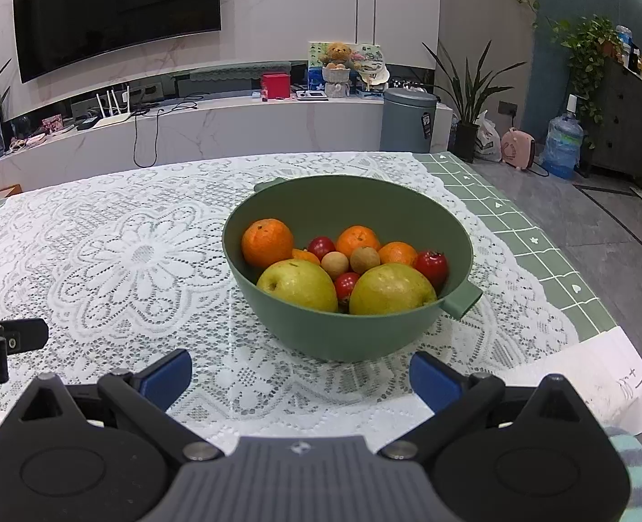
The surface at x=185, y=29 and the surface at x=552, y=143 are 2.31 m apart.
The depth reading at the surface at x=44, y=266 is 0.34 m.
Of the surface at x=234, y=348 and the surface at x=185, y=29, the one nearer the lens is the surface at x=234, y=348.
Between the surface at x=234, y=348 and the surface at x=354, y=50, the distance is 1.80 m.
